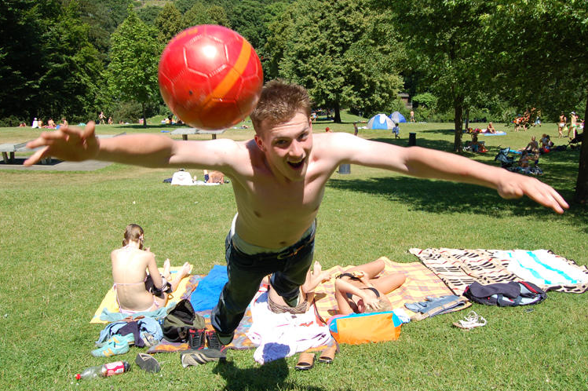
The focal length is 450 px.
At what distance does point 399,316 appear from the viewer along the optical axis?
640 centimetres

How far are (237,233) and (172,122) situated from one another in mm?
51361

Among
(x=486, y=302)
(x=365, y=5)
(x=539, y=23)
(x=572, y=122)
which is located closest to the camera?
(x=486, y=302)

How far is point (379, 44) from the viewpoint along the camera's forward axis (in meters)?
28.4

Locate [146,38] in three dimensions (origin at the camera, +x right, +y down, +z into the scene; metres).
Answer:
(-13.71, -14.63, 42.21)

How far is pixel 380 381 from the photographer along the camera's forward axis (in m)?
4.91

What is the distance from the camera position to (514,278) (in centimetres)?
761

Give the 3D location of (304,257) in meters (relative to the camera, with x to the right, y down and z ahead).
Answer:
(0.10, 0.59, 4.26)

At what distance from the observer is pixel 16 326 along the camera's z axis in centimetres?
617

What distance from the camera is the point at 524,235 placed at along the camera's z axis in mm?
10294

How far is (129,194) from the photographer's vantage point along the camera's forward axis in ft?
46.8

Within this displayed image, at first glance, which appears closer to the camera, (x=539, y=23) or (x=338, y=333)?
(x=338, y=333)

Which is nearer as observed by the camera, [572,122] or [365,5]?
[572,122]

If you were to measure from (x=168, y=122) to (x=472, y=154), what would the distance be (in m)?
34.4

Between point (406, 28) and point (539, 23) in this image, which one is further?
point (406, 28)

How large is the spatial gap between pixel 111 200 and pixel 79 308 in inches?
284

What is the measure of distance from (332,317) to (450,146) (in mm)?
27959

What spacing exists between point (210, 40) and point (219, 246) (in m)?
6.93

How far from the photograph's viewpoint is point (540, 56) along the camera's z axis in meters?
12.0

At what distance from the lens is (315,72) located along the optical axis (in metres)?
43.8

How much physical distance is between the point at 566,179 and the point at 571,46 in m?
7.98

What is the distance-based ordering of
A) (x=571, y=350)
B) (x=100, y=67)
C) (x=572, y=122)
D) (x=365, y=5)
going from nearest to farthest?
(x=571, y=350)
(x=572, y=122)
(x=365, y=5)
(x=100, y=67)

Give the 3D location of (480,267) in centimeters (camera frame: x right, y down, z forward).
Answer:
(345, 133, 835)
